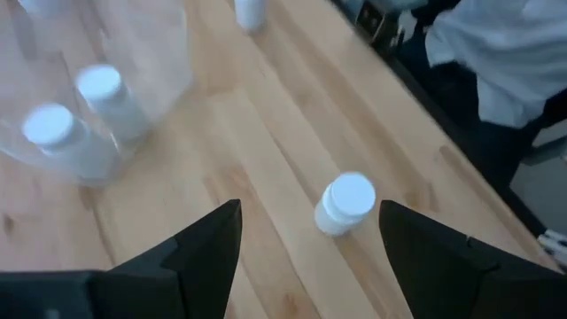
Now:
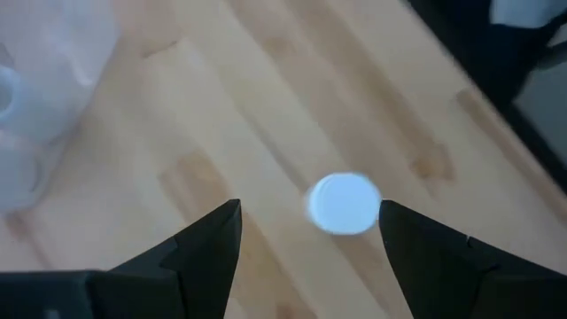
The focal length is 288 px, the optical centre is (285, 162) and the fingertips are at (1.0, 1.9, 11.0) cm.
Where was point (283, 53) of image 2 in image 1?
[308, 105]
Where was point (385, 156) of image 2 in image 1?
[383, 186]
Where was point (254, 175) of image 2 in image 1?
[278, 187]
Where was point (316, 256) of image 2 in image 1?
[321, 257]
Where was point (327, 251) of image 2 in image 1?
[330, 254]
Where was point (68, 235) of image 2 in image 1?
[124, 213]
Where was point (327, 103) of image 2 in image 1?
[339, 142]
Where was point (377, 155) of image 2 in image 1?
[377, 184]
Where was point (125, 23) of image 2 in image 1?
[199, 72]
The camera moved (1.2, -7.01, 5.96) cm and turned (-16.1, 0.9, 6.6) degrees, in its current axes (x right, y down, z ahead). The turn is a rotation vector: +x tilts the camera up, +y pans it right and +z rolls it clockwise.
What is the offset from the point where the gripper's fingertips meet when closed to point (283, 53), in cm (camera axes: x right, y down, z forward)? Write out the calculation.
In image 1: (308, 105)
Lens distortion: small
Corrected for the turn = (308, 105) rotated by (16.1, -0.9, -6.6) degrees = (293, 11)
Shift in y = 11 - 53 = -42 px
Pixels from centre = 11 - 162 = -151 px
Depth = (focal length * move down - pixels from centre * move ahead) / shift = (288 * (-7.01) - (-151) * 5.96) / (-42) = (-2018.88 - (-899.96)) / (-42) = -1118.92 / (-42) = 26.6 cm
Right of the camera = (x - centre x) * depth / focal length = (283 - 285) * 26.6 / 288 = -0.2 cm
Down from the camera = (y - centre y) * depth / focal length = (53 - 162) * 26.6 / 288 = -10.1 cm
Offset = (right, down, depth) - fingertips = (-0.2, -10.1, 26.6) - (1.0, 1.9, 11.0) = (-1.2, -12.0, 15.6) cm
If I closed now, would that point be between the fingertips? no
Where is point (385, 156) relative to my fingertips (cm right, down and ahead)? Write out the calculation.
In image 1: (383, 186)
Lens distortion: small
Corrected for the turn = (383, 186) rotated by (16.1, -0.9, -6.6) degrees = (377, 93)
Shift in y = 93 - 156 = -63 px
Pixels from centre = 93 - 162 = -69 px
Depth = (focal length * move down - pixels from centre * move ahead) / shift = (288 * (-7.01) - (-69) * 5.96) / (-63) = (-2018.88 - (-411.24)) / (-63) = -1607.64 / (-63) = 25.5 cm
Right of the camera = (x - centre x) * depth / focal length = (385 - 285) * 25.5 / 288 = 8.9 cm
Down from the camera = (y - centre y) * depth / focal length = (156 - 162) * 25.5 / 288 = -0.5 cm
Offset = (right, down, depth) - fingertips = (8.9, -0.5, 25.5) - (1.0, 1.9, 11.0) = (7.9, -2.4, 14.5) cm
If I closed now, would that point be between the fingertips? no
